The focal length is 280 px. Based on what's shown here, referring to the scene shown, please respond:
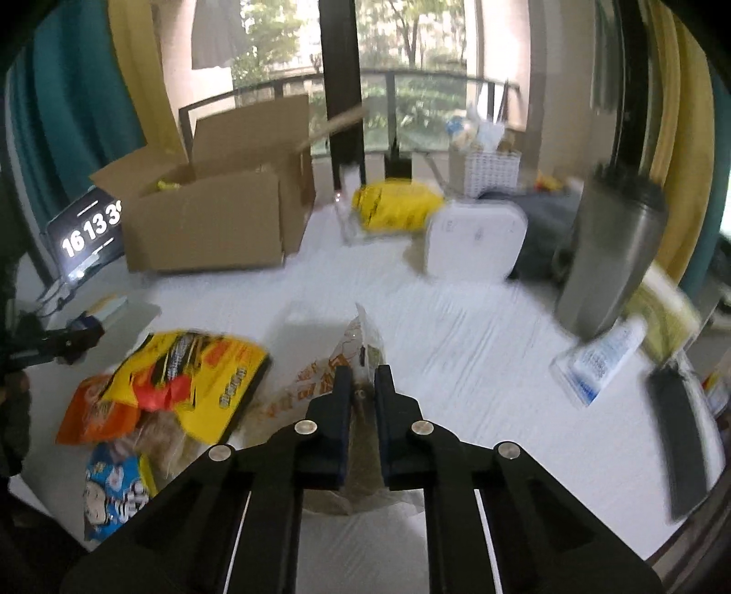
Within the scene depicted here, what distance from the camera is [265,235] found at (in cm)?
30.9

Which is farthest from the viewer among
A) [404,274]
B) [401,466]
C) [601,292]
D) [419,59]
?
[419,59]

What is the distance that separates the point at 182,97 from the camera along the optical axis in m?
1.293

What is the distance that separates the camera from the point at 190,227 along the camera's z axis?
0.300 metres

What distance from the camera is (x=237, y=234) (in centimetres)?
30.7

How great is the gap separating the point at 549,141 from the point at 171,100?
2.727 metres

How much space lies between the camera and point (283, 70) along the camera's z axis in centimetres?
134.6

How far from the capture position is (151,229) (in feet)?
0.974

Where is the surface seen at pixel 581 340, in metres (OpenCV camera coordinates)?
(0.218, 0.041, 0.216)

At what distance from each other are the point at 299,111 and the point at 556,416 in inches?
23.92

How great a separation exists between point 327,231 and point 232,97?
181.2cm

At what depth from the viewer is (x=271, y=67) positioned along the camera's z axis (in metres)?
1.320

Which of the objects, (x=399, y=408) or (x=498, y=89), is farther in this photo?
(x=498, y=89)

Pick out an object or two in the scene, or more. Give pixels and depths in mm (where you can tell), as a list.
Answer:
- blue cartoon pack [114,489]
- steel canister [612,256]
- clear wheat-snack bag [320,384]
- tube [599,361]: 176 mm

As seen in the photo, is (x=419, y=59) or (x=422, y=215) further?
(x=419, y=59)

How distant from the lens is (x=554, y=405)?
17.4 cm

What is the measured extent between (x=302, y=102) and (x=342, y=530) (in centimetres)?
63.1

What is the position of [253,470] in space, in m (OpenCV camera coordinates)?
(-0.030, 0.047, 0.063)
